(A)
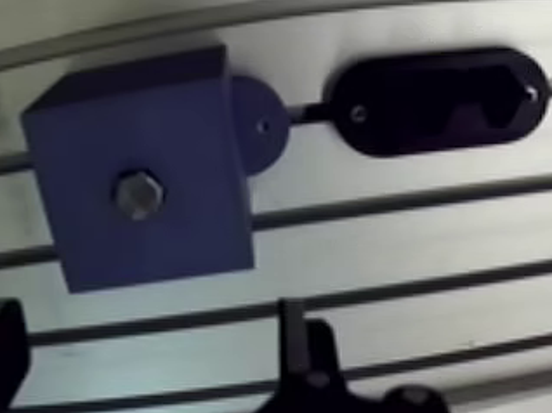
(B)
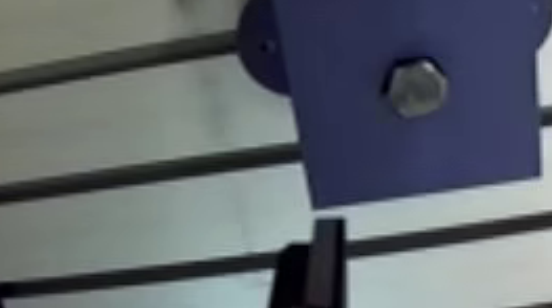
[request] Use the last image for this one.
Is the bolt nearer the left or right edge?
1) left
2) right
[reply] 2) right
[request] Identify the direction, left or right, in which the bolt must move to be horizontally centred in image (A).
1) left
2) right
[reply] 2) right
